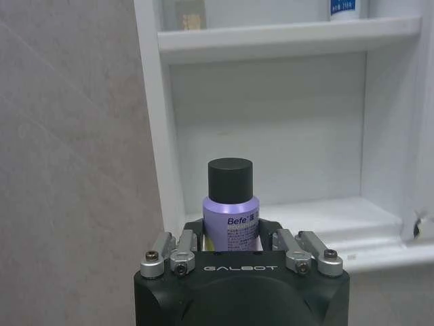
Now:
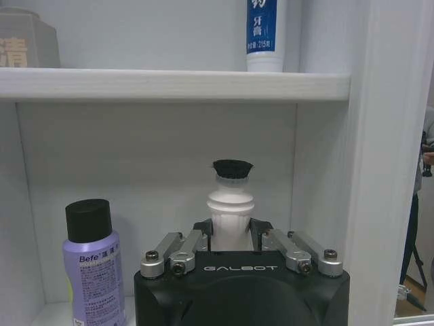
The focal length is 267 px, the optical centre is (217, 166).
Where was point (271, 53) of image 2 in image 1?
[352, 11]
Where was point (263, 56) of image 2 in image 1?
[345, 14]
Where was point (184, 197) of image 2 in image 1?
[284, 128]
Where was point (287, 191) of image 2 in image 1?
[359, 119]
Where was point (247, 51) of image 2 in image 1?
[332, 12]
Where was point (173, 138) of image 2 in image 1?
[276, 84]
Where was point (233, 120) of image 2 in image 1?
[317, 67]
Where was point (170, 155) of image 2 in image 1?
[274, 97]
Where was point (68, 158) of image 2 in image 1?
[204, 103]
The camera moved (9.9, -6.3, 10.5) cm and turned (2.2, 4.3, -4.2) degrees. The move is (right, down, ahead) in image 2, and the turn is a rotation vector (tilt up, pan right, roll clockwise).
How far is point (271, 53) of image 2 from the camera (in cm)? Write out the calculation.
Same point in image 1: (352, 11)
Lens distortion: small
With the camera's turn undone = (352, 11) rotated by (-2.2, -4.3, 4.2) degrees = (335, 38)
Shift in x = 335 - 271 = 64 px
Pixels from centre = 335 - 217 = 118 px
Depth = (focal length · move right - pixels from centre · move ahead) / shift = (267 · 9.9 - 118 · 10.5) / 64 = (2643.3 - 1239) / 64 = 1404.3 / 64 = 21.9 cm
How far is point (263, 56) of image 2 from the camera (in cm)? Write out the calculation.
Same point in image 1: (345, 14)
Lens distortion: small
With the camera's turn undone = (345, 14) rotated by (-2.2, -4.3, 4.2) degrees = (329, 40)
Shift in x = 329 - 263 = 66 px
Pixels from centre = 329 - 217 = 112 px
Depth = (focal length · move right - pixels from centre · move ahead) / shift = (267 · 9.9 - 112 · 10.5) / 66 = (2643.3 - 1176) / 66 = 1467.3 / 66 = 22.2 cm
